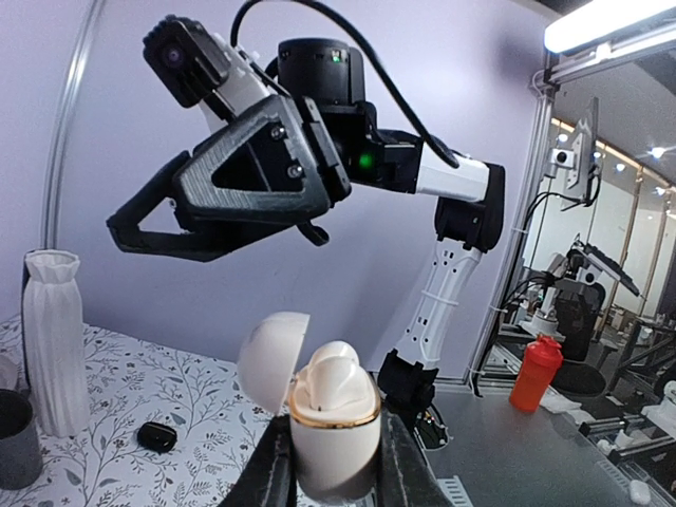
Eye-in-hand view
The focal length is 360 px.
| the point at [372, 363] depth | 76.7 centimeters |
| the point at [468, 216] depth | 48.2 centimeters |
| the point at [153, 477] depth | 34.2 centimeters |
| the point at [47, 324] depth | 31.1 centimeters |
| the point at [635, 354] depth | 244.3 centimeters |
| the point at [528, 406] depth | 68.4 centimeters |
